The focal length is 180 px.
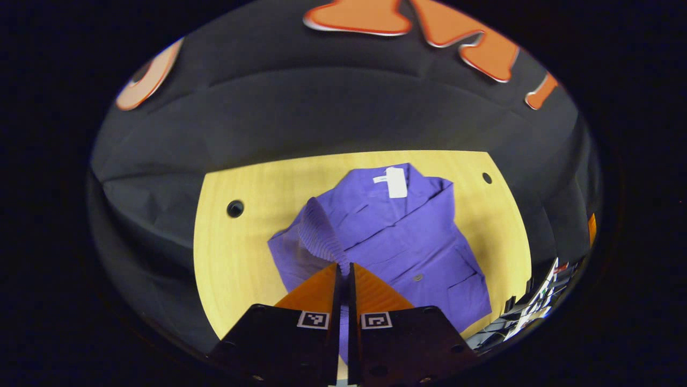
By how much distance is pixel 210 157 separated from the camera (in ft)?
1.097

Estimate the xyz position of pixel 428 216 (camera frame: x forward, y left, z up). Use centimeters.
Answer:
(41.1, -22.6, -5.6)

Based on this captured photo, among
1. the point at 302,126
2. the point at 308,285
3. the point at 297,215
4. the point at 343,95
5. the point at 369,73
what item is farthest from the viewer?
the point at 297,215

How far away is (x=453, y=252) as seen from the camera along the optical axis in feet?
1.197

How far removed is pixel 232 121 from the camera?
23.9 centimetres

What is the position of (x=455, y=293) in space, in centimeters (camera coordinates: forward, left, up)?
(30.9, -29.5, -28.2)

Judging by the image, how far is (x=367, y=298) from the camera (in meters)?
0.086

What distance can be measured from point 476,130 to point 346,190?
1.642 ft

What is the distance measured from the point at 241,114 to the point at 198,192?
44.7 centimetres

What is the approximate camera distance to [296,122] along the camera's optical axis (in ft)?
1.009

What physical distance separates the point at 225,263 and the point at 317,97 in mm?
475

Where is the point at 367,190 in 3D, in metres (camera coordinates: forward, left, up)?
(0.451, -0.065, 0.023)

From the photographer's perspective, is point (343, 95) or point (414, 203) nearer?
point (343, 95)

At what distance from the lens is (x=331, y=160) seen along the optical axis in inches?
19.34

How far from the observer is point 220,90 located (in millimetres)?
155

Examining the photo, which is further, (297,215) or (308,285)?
(297,215)

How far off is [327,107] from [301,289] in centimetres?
31.9

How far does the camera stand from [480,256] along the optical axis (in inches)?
14.43

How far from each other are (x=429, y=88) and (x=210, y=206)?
2.149 ft

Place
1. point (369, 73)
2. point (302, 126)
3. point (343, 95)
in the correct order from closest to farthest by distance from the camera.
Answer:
1. point (369, 73)
2. point (343, 95)
3. point (302, 126)

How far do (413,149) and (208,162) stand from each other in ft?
2.091

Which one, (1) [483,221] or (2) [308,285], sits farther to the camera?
(1) [483,221]

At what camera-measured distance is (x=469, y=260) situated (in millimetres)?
346
